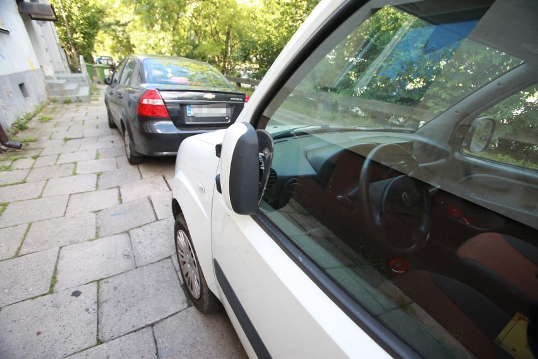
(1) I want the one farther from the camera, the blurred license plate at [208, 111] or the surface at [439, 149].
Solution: It would be the blurred license plate at [208, 111].
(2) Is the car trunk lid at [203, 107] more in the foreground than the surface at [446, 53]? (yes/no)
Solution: no
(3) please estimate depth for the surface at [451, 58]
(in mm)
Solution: Somewhere near 1319 mm.
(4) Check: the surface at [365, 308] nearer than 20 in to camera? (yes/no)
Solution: no
